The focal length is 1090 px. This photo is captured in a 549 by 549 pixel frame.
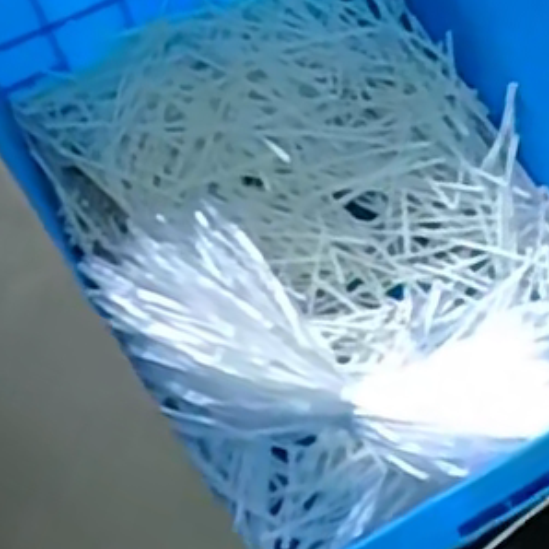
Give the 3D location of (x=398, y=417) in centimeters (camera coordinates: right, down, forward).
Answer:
(8.6, 9.7, 76.1)

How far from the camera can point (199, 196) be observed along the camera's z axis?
2.881 ft

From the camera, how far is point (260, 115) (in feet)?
2.854

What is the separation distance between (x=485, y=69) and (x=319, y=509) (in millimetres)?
364

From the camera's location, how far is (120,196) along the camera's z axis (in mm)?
866

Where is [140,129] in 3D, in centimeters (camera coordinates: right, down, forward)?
(-10.7, -11.6, 86.9)

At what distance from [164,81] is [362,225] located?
0.197 meters

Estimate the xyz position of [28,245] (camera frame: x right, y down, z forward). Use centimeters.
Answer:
(-13.0, -1.6, 58.5)

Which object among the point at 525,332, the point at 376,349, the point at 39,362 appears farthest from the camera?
the point at 376,349

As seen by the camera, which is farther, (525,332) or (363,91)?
(363,91)

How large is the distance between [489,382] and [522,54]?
0.794 feet

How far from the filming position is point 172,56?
0.883 meters

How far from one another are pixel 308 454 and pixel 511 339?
0.170 m

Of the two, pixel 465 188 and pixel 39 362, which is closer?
pixel 39 362

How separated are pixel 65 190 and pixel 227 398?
224mm

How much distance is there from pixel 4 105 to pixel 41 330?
391 mm

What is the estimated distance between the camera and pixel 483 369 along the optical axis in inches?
29.29

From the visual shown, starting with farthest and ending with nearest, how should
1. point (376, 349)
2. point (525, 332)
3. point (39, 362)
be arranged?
point (376, 349) > point (525, 332) > point (39, 362)

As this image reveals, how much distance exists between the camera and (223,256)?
809 millimetres

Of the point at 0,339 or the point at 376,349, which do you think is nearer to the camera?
the point at 0,339

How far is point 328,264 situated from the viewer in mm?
871

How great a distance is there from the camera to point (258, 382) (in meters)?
0.768

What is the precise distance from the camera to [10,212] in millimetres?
591
